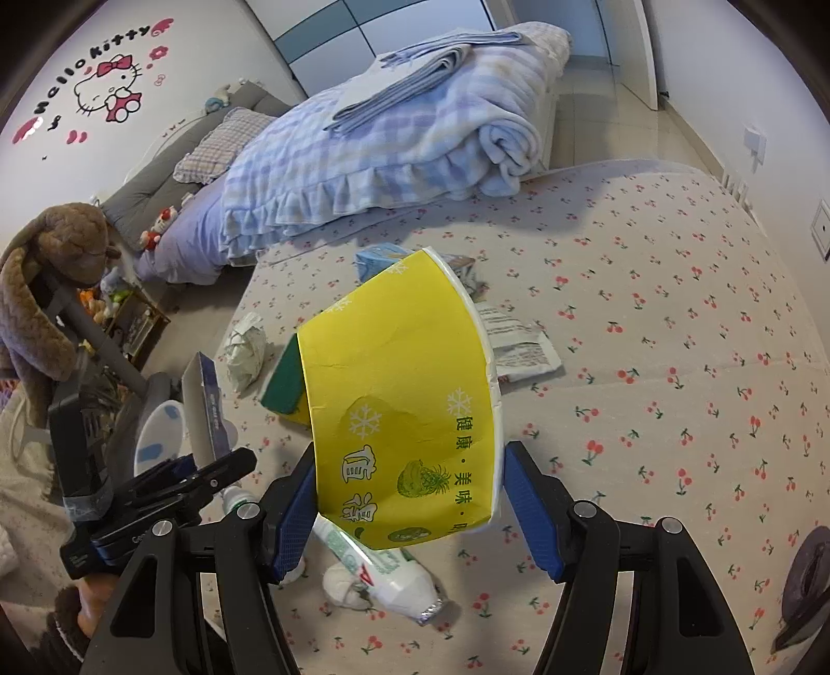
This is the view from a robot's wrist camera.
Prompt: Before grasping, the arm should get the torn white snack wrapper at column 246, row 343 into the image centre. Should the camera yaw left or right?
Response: Left

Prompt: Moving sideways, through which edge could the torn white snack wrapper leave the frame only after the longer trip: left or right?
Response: Right

